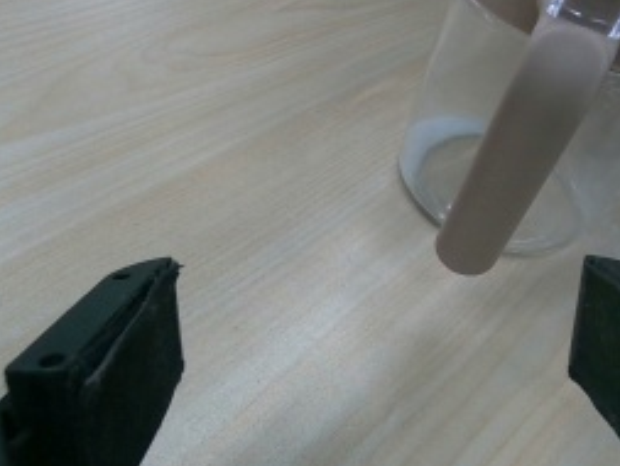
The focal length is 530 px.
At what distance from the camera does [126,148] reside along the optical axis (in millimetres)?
199

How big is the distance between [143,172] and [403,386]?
0.378ft

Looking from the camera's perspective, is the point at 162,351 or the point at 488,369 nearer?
the point at 162,351

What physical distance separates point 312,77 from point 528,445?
176mm

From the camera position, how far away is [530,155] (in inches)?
4.70

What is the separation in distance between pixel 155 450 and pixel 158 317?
6.0 centimetres

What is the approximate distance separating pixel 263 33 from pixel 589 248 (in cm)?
17.9

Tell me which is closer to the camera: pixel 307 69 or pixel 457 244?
pixel 457 244

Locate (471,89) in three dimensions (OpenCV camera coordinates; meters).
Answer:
(0.048, -0.043, 0.157)

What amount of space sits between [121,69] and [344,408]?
170mm

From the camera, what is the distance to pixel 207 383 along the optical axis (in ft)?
0.473

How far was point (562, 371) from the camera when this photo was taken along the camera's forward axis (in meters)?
0.160

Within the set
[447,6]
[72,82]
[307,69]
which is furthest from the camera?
[447,6]

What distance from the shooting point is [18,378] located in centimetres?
6.4

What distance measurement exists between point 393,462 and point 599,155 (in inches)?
4.20

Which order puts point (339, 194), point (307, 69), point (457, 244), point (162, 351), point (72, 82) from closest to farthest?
1. point (162, 351)
2. point (457, 244)
3. point (339, 194)
4. point (72, 82)
5. point (307, 69)

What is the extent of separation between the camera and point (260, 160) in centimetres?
20.4

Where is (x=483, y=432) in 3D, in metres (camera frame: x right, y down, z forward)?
(0.049, 0.056, 0.144)

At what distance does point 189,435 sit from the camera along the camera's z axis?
135mm

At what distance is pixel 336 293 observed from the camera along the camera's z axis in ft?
0.555

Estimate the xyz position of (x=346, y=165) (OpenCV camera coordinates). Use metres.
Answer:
(0.015, -0.026, 0.209)

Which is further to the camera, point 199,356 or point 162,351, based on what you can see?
point 199,356

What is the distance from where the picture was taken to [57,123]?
20.2 cm
